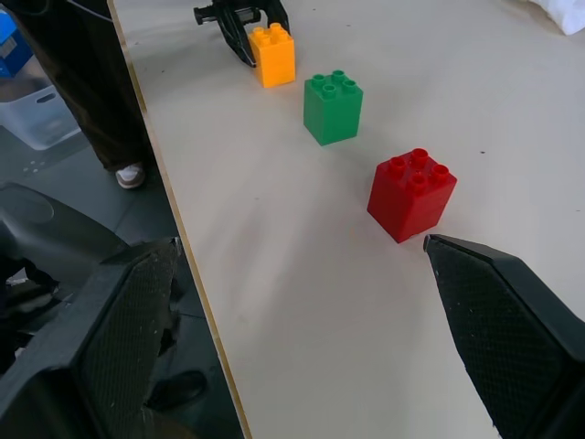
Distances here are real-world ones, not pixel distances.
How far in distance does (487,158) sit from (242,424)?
0.233m

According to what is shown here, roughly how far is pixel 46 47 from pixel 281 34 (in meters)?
0.857

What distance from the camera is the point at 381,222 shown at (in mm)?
218

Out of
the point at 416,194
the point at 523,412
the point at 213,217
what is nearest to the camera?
the point at 523,412

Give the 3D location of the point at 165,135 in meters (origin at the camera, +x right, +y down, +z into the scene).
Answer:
(-0.094, -0.063, 0.283)

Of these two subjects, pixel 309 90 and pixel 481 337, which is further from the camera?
pixel 309 90

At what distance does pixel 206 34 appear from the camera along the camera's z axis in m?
0.404

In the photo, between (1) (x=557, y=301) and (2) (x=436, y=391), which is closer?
(1) (x=557, y=301)

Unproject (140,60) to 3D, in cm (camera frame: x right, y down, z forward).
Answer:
(-14.6, -15.6, 36.4)

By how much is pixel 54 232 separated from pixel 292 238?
329 millimetres

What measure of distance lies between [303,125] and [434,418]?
8.47 inches

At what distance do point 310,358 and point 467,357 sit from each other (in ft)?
0.317

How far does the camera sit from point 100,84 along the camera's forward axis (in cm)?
101.1

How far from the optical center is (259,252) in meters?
0.208

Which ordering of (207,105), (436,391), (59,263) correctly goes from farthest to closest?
(59,263), (207,105), (436,391)

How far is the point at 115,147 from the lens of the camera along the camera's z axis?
3.795ft

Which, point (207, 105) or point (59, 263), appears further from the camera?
point (59, 263)

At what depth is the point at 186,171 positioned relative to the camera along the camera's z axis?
256 millimetres

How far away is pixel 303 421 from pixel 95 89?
1104 millimetres

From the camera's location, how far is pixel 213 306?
18.7cm

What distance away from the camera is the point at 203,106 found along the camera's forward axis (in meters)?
0.309

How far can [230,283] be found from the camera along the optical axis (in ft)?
0.640

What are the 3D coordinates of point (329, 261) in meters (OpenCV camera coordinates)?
(0.024, 0.025, 0.204)
